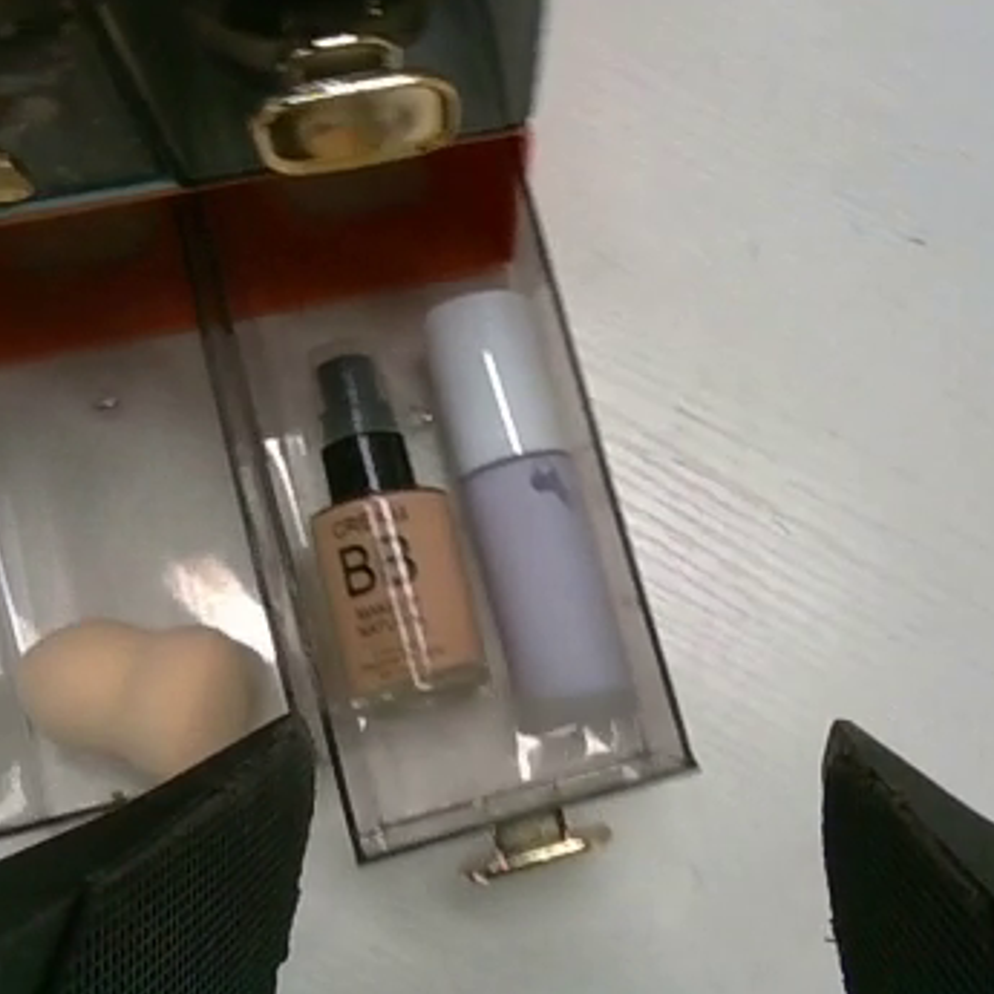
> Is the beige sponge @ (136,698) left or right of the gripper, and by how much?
Left: 106 millimeters
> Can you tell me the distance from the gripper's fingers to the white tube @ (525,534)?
148 millimeters
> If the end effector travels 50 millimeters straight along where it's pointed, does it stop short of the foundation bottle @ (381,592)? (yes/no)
Yes
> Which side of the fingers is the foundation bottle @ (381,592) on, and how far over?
Left: 51 millimeters
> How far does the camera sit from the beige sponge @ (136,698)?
266 millimeters
